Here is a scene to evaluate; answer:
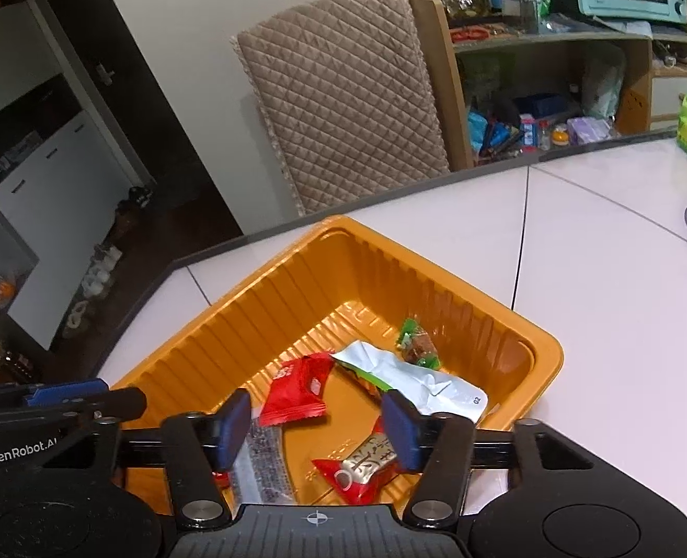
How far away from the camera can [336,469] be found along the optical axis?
8.24 inches

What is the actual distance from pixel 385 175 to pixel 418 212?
65.7 cm

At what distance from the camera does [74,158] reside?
80.99 inches

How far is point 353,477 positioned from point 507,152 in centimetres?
91.0

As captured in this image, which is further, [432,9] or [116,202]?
[116,202]

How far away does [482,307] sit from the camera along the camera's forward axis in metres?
0.221

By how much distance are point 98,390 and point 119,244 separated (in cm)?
248.6

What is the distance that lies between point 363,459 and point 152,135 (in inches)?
118.43

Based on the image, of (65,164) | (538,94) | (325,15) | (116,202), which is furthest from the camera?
(116,202)

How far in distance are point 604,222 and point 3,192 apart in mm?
2393

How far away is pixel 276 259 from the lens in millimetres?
309

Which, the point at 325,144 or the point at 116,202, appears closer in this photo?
the point at 325,144

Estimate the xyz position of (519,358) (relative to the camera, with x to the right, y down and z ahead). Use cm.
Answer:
(10.2, 4.4, 20.6)

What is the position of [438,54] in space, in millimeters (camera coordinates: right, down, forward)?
(214, -495, 740)

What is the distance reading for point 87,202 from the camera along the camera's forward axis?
2145 mm

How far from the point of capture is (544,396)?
0.235 meters

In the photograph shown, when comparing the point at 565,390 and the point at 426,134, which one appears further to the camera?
the point at 426,134

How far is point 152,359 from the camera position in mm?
270

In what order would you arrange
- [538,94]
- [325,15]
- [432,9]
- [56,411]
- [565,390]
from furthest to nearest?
[538,94] > [325,15] > [432,9] > [565,390] > [56,411]

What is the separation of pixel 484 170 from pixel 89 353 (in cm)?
195.4

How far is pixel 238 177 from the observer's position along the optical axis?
1.310m

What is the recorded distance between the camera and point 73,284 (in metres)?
1.912

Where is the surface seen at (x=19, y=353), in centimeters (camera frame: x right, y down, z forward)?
(-174.3, 37.7, 153.8)
